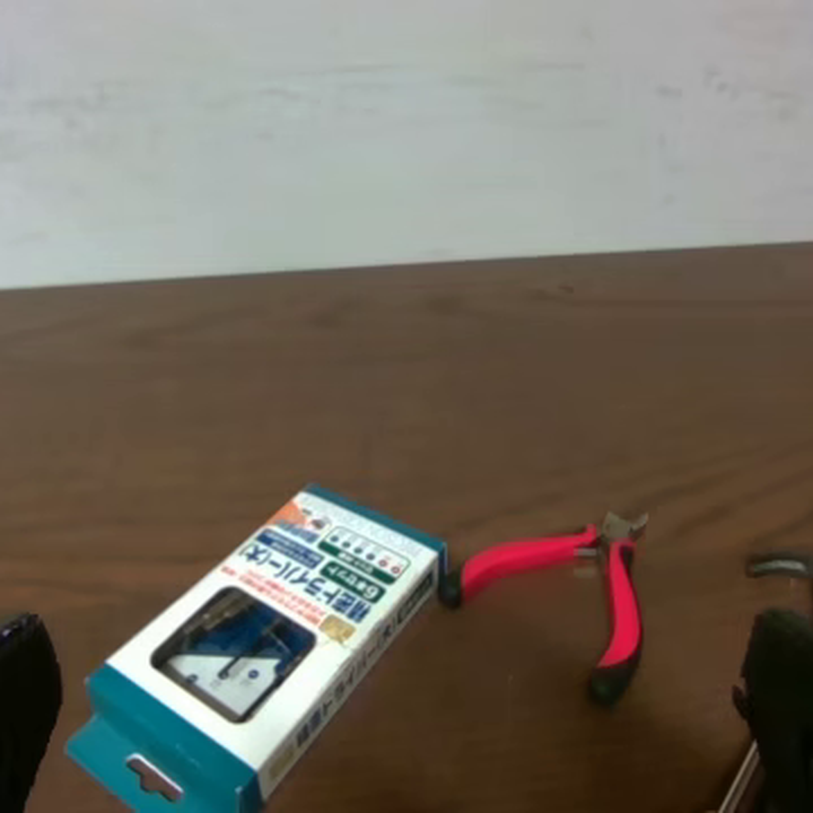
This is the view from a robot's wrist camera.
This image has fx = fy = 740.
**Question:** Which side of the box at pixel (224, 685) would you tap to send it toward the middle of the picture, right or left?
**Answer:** Left

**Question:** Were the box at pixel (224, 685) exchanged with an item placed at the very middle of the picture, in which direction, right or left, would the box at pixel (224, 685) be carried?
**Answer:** Right

